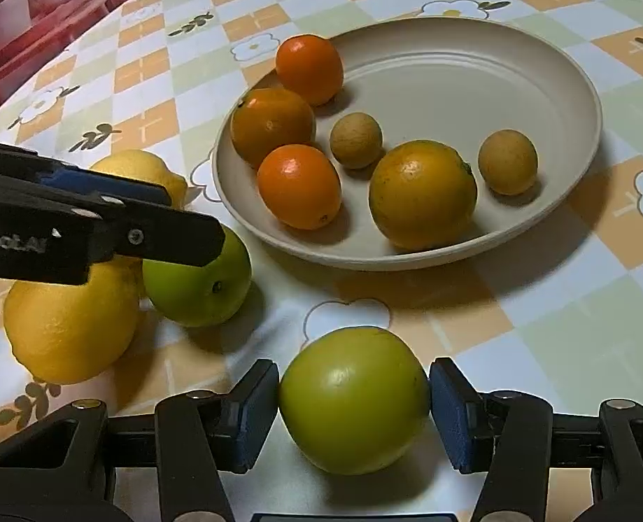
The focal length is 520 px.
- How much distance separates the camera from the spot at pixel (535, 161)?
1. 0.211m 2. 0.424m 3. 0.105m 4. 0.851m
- 1.
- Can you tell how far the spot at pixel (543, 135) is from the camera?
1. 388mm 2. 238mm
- 2.
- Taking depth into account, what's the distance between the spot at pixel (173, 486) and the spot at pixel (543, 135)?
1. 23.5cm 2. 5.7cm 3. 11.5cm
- 1.
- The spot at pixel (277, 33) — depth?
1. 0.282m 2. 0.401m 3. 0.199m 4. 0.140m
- 2.
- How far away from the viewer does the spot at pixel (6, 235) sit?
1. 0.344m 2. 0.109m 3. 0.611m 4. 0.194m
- 2.
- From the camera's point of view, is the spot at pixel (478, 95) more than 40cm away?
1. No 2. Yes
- 1.
